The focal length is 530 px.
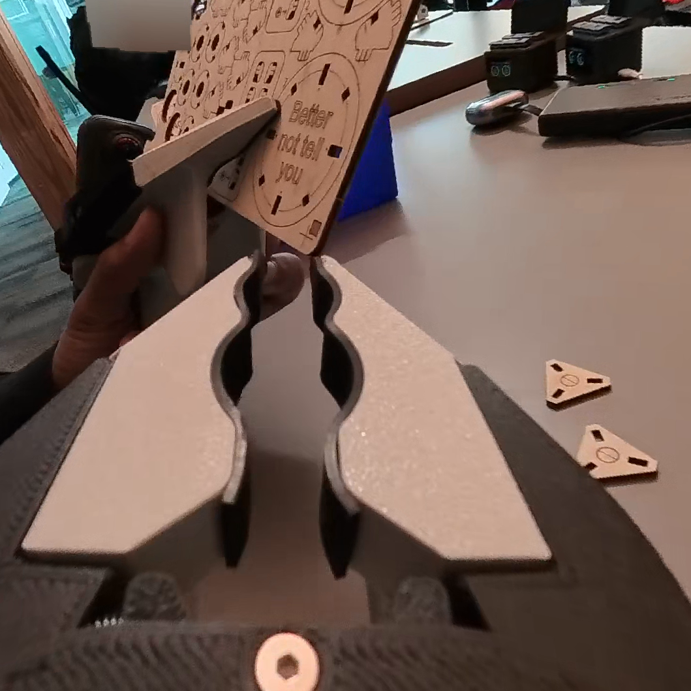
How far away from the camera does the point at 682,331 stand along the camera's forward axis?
0.886ft

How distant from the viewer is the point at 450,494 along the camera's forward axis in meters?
0.075

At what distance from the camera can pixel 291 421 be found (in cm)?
28.8

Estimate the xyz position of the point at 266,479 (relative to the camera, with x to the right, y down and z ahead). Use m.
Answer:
(-0.041, 0.064, 0.261)

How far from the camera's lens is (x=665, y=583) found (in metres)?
0.068

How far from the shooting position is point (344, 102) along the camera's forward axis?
14.2 cm

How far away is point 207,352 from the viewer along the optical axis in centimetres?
9.4

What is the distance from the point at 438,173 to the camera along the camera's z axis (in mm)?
503

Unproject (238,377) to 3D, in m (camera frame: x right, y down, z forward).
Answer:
(-0.023, 0.006, 0.105)

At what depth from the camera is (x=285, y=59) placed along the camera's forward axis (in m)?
0.168

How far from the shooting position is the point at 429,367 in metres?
0.096

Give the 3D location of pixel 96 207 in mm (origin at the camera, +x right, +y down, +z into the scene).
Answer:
(-105, -58, 204)
